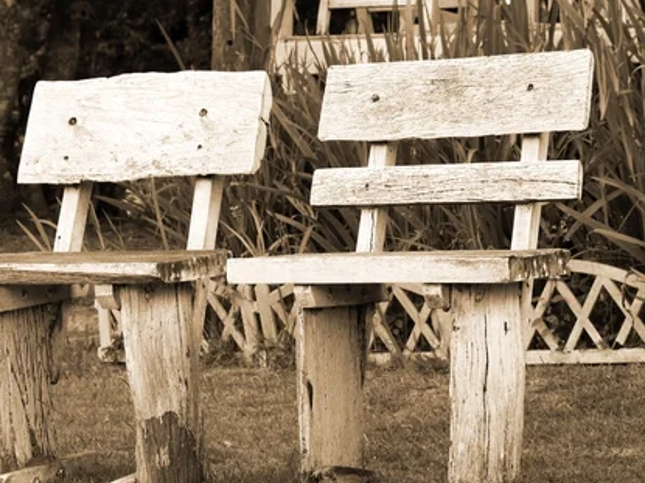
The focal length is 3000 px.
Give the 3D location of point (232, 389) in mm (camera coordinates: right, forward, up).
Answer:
(-332, 11041, -543)

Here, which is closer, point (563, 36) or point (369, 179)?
point (369, 179)

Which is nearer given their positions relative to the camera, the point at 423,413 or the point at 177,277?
the point at 177,277

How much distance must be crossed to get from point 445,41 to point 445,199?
11.8ft

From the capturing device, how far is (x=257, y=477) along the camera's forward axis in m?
8.35

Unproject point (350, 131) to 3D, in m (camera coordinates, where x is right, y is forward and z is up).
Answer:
(0.08, 8.45, 0.31)

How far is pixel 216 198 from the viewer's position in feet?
27.3

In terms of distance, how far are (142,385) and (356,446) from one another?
23.7 inches

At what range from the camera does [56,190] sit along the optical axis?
23.0 meters

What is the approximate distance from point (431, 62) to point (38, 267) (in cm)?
142

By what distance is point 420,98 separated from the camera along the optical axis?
27.3ft

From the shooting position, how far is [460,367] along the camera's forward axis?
23.3 feet

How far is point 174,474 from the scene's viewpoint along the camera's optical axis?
7750 mm

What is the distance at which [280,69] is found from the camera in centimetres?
1378

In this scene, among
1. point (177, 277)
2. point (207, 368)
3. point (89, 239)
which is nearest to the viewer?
point (177, 277)

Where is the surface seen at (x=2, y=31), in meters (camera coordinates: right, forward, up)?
(-2.36, 22.09, 1.54)

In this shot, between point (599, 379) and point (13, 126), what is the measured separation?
12.2 metres

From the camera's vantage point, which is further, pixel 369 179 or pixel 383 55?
pixel 383 55

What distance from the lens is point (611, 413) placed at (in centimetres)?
981

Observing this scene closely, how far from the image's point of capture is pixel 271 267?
7216mm

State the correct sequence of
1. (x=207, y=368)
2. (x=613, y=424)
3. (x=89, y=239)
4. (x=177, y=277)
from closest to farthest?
(x=177, y=277)
(x=613, y=424)
(x=207, y=368)
(x=89, y=239)

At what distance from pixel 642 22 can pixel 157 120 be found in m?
3.07

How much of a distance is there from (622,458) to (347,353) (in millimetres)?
1368
